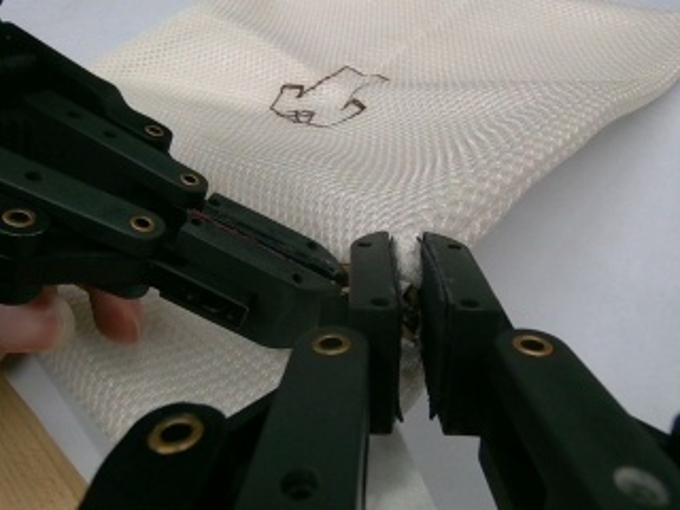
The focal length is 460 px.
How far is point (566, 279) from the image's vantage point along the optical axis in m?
0.178

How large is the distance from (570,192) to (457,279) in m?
0.152

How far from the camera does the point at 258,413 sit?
0.217 feet

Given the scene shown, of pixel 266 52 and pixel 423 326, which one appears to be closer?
pixel 423 326

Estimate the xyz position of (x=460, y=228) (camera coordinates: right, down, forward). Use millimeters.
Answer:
(33, -7, 127)

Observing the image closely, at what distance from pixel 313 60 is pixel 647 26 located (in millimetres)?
204

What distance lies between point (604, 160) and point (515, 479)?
0.200 m

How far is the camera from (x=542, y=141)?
15.9 centimetres

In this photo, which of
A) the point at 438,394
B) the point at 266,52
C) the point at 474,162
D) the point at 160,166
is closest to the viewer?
the point at 438,394

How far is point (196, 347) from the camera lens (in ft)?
0.511

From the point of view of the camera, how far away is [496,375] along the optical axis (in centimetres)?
6.7

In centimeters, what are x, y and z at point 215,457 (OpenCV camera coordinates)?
(-1.4, 2.4, 5.5)

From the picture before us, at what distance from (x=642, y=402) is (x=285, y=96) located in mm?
223

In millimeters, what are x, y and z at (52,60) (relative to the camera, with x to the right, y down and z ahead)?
(-82, -56, 136)

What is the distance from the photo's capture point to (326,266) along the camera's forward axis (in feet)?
0.367

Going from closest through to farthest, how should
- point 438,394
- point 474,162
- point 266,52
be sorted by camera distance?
point 438,394 → point 474,162 → point 266,52

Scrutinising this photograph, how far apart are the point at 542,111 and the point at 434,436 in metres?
0.127

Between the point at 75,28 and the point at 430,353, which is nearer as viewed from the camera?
the point at 430,353

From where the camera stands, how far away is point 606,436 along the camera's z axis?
0.163ft

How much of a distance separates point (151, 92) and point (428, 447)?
0.841ft

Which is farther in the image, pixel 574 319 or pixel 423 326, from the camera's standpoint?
pixel 574 319

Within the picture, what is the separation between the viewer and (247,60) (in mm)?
289

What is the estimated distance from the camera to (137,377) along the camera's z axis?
148 mm
